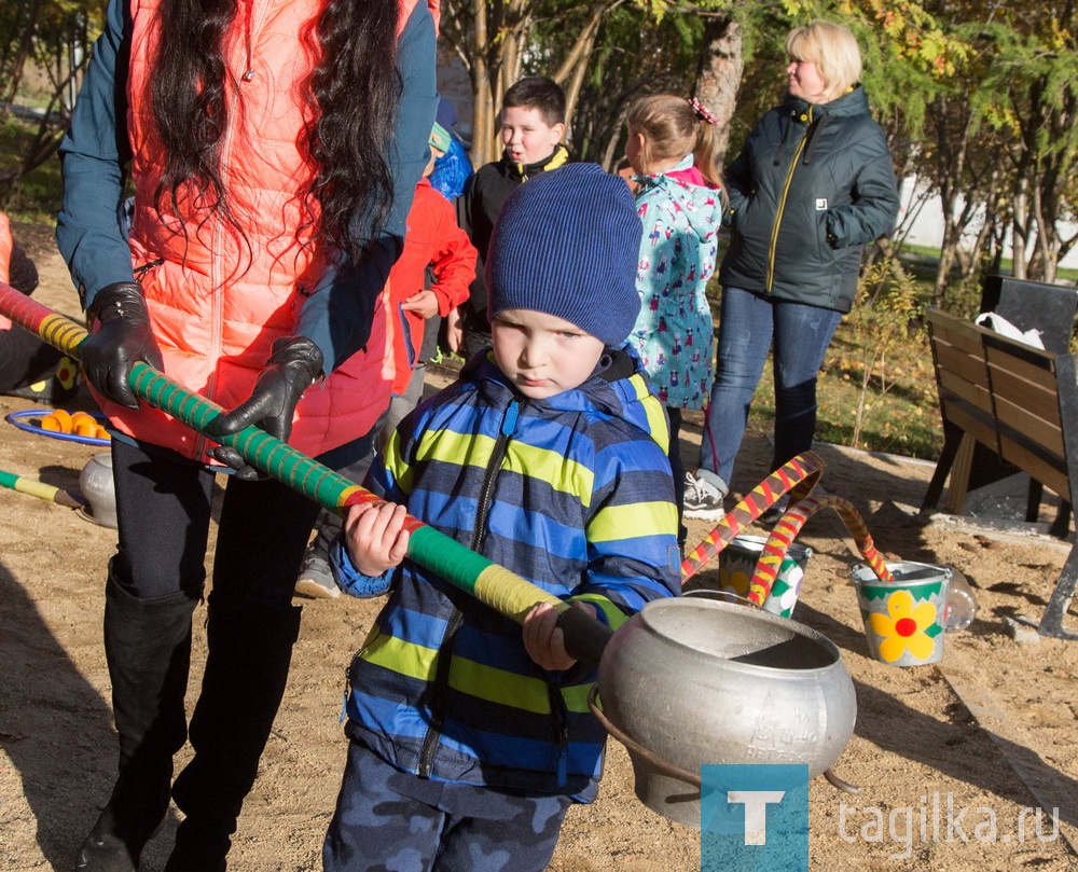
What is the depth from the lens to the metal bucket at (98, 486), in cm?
484.0
